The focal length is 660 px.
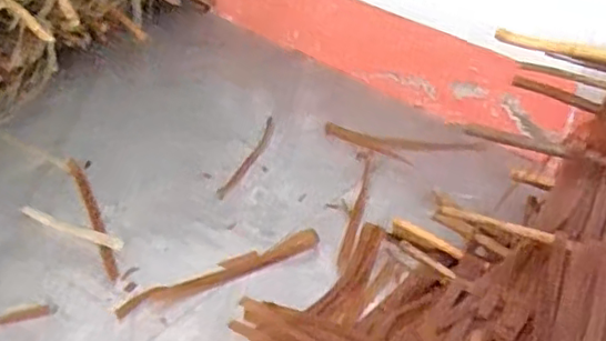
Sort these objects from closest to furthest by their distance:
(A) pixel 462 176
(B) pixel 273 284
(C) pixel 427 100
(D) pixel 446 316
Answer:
(D) pixel 446 316 < (B) pixel 273 284 < (A) pixel 462 176 < (C) pixel 427 100

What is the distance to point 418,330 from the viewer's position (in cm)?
84.8

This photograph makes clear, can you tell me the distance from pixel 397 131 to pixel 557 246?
46.6 centimetres

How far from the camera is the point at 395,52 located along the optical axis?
1.385 m

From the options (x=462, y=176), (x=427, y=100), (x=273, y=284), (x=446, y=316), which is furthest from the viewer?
(x=427, y=100)

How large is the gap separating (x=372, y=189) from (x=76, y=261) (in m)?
0.497

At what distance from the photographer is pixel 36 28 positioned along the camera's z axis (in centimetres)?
116.6

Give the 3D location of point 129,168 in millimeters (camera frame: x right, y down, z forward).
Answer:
(-310, -4, 1174)

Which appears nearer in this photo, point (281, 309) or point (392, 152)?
point (281, 309)

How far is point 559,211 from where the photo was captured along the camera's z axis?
3.060 ft

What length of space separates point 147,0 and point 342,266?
884mm

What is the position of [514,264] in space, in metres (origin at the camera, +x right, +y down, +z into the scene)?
(0.287, 0.128, 0.905)

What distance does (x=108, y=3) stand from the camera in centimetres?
146.8

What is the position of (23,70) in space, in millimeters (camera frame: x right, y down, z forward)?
(-557, -199, 1306)

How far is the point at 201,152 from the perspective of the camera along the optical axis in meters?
1.204

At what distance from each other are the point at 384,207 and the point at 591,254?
1.110 feet

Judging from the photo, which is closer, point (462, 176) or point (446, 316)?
point (446, 316)

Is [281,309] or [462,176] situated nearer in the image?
[281,309]

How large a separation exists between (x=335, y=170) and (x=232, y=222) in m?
0.214

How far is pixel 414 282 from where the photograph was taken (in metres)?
0.976

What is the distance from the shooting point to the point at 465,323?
852 millimetres

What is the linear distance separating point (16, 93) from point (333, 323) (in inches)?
32.39

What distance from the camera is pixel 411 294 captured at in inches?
37.69
